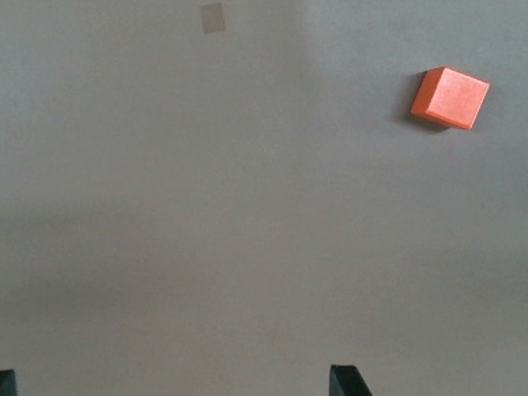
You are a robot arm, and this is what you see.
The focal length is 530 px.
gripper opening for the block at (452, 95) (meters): 0.06
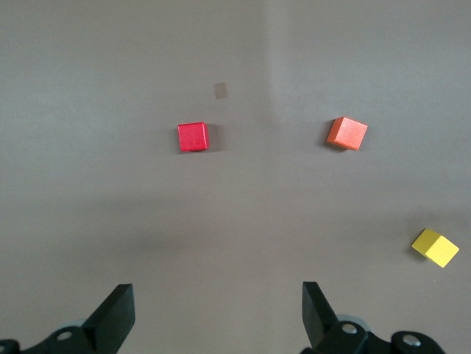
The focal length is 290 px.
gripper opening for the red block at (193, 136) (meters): 0.05
